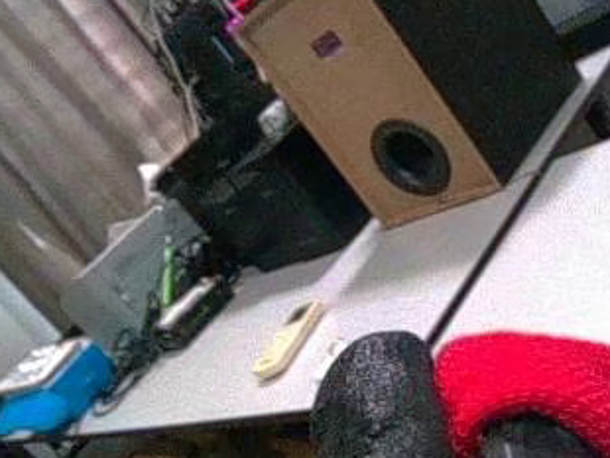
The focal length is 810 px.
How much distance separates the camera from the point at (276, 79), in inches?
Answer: Somewhere near 42.8 in.
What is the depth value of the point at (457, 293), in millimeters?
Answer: Close to 810 mm.
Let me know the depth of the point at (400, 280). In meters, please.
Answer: 0.947 m or so.
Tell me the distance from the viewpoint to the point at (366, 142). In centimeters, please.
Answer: 106.1 cm, roughly.
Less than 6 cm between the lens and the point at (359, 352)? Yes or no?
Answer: No.
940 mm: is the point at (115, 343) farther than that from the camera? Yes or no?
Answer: Yes.
